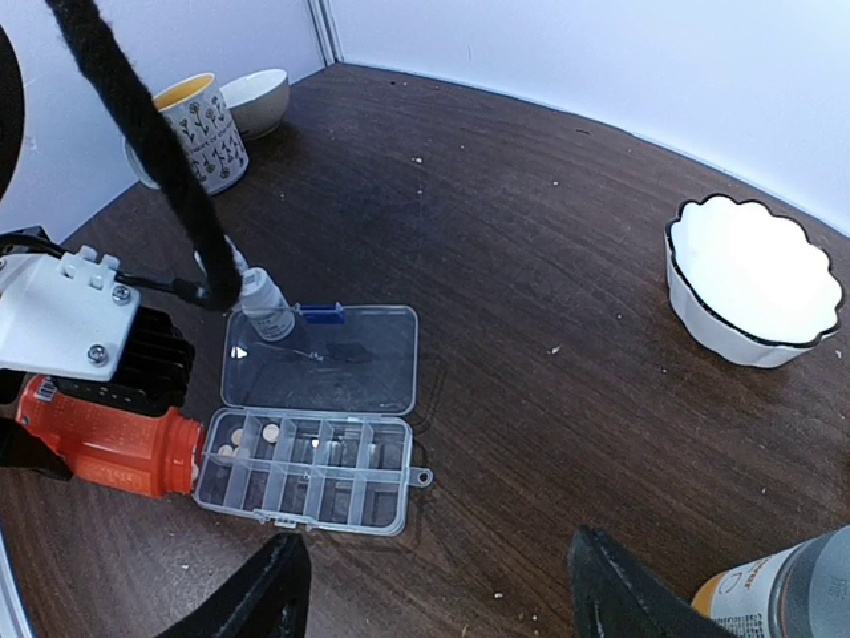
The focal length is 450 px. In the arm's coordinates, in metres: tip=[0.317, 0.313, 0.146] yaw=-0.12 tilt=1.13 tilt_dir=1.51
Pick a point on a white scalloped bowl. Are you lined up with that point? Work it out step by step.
White scalloped bowl: pixel (757, 295)
Going straight down, the gripper lands at: (471, 600)
Offset right in the picture: about 0.225 m
Offset up in the picture: about 0.169 m
Picture right, in the arm's axes = (cos(yaw), sin(yaw)) = (cos(-0.12), sin(-0.12)) = (0.993, -0.120)
Picture up, in the arm's axes = (-sin(yaw), cos(yaw)) = (0.120, 0.993)
Move = offset right * picture right + offset up * picture up = 0.225 * (0.993, -0.120) + 0.169 * (0.120, 0.993) = (0.244, 0.141) m
Target = tip + move = (0.317, 0.313) + (0.244, 0.141) = (0.561, 0.454) m
Length of the move = sqrt(0.244^2 + 0.141^2) = 0.282 m
Lined up (within 0.02 m)? 0.282 >= 0.02, so no
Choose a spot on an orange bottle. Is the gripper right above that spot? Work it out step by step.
Orange bottle: pixel (113, 448)
Going straight down, the gripper lands at: (471, 600)
Offset right in the picture: about -0.168 m
Offset up in the picture: about 0.048 m
Picture right, in the arm's axes = (cos(yaw), sin(yaw)) = (cos(-0.12), sin(-0.12)) = (0.993, -0.120)
Picture up, in the arm's axes = (-sin(yaw), cos(yaw)) = (0.120, 0.993)
Move = offset right * picture right + offset up * picture up = -0.168 * (0.993, -0.120) + 0.048 * (0.120, 0.993) = (-0.161, 0.068) m
Target = tip + move = (0.317, 0.313) + (-0.161, 0.068) = (0.156, 0.381) m
Length of the move = sqrt((-0.161)^2 + 0.068^2) = 0.175 m
Lined up (within 0.02 m)? 0.175 >= 0.02, so no
